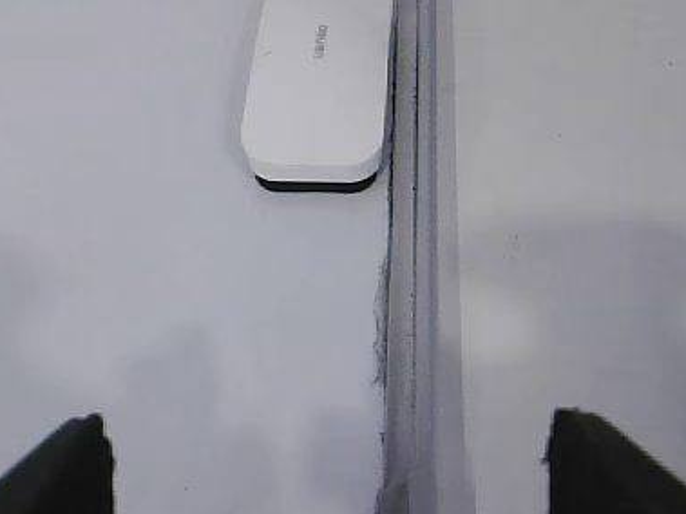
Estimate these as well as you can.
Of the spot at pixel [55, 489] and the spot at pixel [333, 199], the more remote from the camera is the spot at pixel [333, 199].
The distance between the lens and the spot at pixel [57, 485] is 9.8 cm.
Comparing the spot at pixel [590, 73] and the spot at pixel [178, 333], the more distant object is the spot at pixel [590, 73].
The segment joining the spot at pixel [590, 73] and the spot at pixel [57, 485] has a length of 38.7 cm.
